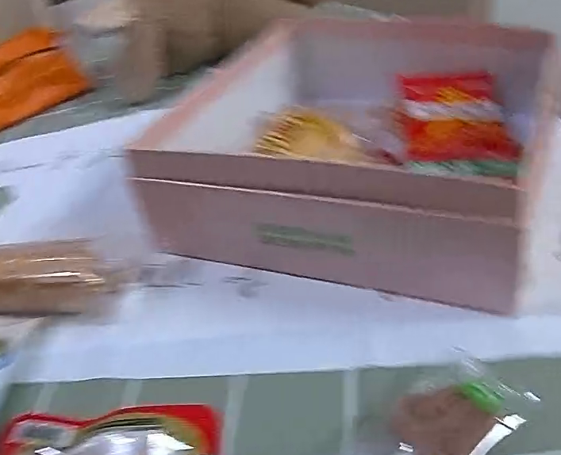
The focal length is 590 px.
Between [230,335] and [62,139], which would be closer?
[230,335]

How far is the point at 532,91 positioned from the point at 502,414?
0.784 ft

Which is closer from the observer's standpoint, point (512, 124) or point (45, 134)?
point (512, 124)

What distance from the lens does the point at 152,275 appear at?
0.319 meters

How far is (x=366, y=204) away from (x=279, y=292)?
6.9 centimetres

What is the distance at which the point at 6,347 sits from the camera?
27.2 centimetres

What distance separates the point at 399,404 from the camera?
8.68 inches

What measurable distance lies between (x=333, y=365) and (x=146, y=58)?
1.231ft

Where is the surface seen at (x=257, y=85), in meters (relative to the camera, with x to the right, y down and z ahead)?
(-0.017, -0.099, 0.401)

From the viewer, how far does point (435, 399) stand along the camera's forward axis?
0.219 m

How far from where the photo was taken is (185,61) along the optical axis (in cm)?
54.3

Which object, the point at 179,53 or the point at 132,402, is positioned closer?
the point at 132,402

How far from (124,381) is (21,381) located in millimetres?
63

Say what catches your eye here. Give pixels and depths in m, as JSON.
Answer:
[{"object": "red packet", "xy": [105, 453], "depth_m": 0.209}]

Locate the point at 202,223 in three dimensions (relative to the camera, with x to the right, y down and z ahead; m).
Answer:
(-0.039, -0.002, 0.300)

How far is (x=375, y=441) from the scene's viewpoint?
209 millimetres

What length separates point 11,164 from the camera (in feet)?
1.625

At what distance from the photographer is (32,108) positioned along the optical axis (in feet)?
1.900
